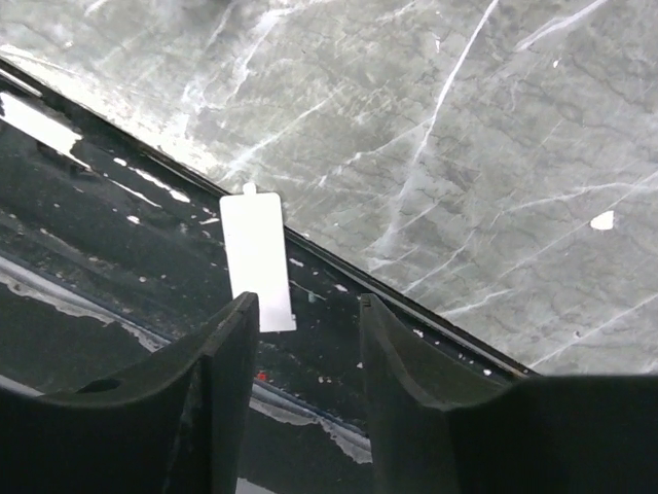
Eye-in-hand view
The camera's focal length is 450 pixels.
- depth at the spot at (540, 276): 19.6 centimeters
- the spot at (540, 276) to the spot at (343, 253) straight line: 8.7 centimeters
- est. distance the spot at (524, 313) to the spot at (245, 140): 14.3 centimeters
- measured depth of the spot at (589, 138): 17.5 centimeters
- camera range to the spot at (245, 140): 17.0 centimeters
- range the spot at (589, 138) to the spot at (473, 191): 4.9 centimeters
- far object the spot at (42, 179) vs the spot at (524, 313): the spot at (524, 313)
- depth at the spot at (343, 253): 18.8 centimeters
